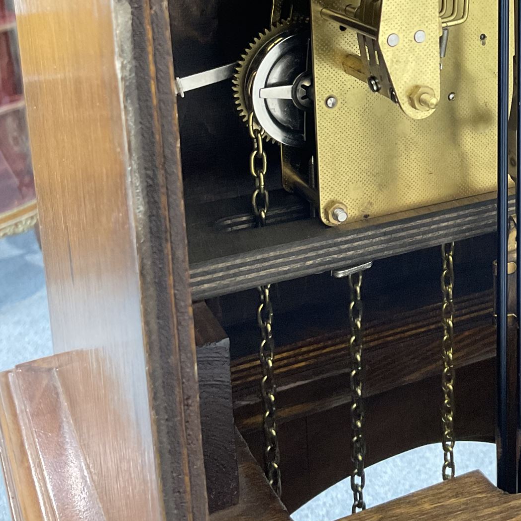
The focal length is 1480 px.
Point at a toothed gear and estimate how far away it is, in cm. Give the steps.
Pixel: (276, 75)
Edge pixels: (276, 142), (279, 24)
Span in the image = √((279 - 276)² + (142 - 24)²) = 118 px
Real span ≈ 5.4 cm
Depth = focal length × real span / span in the image = 1480 × 5.4 / 118 = 67.7 cm
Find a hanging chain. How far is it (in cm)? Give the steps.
Pixel: (265, 311)
Edge pixels: (251, 114), (280, 498)
Span in the image = √((280 - 251)² + (498 - 114)²) = 385 px
Real span ≈ 17.7 cm
Depth = focal length × real span / span in the image = 1480 × 17.7 / 385 = 68.0 cm
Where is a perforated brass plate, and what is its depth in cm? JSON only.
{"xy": [468, 72], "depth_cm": 71.0}
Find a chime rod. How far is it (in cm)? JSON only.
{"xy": [520, 104], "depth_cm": 65.1}
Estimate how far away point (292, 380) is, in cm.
81.6
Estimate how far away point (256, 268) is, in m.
0.636
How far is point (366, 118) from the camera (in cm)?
68.1
